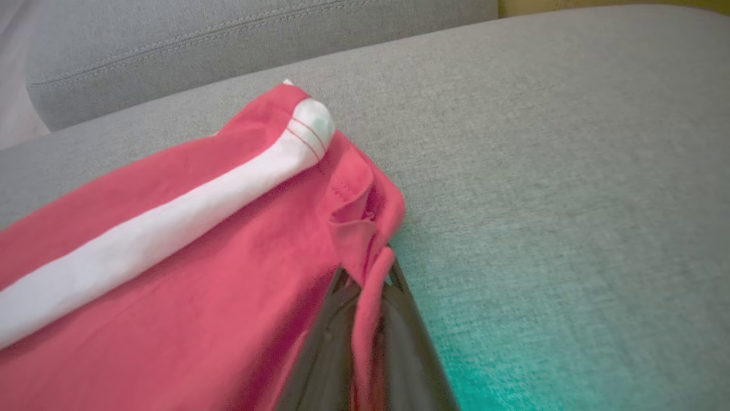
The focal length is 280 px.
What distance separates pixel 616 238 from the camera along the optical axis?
10.4 centimetres

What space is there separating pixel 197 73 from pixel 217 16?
5.8 centimetres

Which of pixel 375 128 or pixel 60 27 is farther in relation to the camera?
pixel 60 27

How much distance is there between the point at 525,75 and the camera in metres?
0.148

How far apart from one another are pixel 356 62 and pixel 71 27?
345 millimetres

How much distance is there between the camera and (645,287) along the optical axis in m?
0.096

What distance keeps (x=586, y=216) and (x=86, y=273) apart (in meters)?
0.187

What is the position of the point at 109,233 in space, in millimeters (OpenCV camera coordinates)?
(-93, 2, 99)

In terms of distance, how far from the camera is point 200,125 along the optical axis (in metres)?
0.158

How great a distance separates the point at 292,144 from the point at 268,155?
0.034 feet

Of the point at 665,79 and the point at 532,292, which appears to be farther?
the point at 665,79

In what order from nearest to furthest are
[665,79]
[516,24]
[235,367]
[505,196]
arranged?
1. [235,367]
2. [505,196]
3. [665,79]
4. [516,24]

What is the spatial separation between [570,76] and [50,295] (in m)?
0.248

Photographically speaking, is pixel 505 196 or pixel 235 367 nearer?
pixel 235 367

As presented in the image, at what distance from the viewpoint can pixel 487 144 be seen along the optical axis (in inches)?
5.05

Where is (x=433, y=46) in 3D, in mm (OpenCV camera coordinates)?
(41, -112, 170)

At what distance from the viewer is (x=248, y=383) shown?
0.274 feet

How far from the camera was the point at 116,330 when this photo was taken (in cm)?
9.4

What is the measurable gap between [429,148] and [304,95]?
5.9 cm

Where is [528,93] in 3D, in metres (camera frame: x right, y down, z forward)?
(0.083, -0.069, 0.141)

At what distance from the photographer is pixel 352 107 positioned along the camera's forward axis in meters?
0.150

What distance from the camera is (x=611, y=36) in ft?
0.525

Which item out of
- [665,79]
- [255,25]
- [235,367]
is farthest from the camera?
[255,25]
